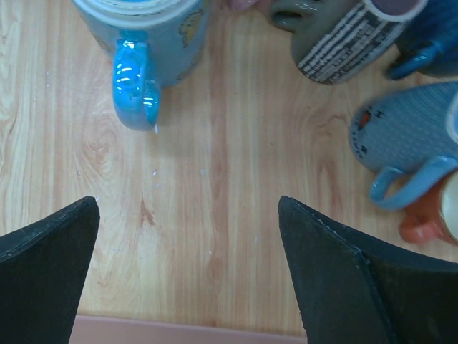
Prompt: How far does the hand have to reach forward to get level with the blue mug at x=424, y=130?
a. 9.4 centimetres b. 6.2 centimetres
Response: b. 6.2 centimetres

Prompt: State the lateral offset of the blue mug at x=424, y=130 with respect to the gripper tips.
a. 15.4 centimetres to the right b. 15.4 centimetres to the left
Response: a. 15.4 centimetres to the right

